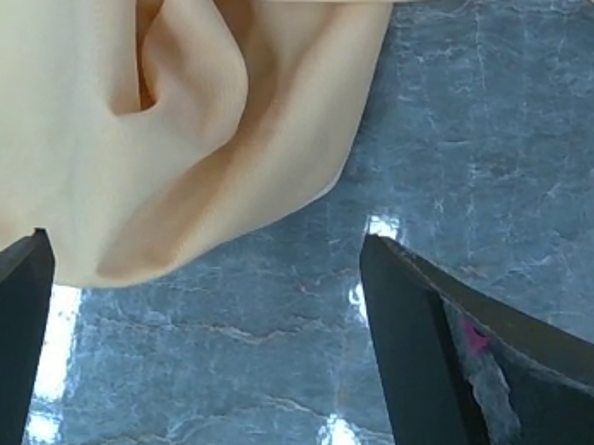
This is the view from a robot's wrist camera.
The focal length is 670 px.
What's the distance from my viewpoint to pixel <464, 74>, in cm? 26.6 cm
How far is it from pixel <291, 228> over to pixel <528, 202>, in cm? 9.2 cm
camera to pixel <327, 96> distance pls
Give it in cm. 25.1 cm
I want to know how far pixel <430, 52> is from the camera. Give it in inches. 10.4 in
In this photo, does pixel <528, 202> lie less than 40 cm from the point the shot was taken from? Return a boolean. True
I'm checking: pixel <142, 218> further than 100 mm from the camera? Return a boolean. True
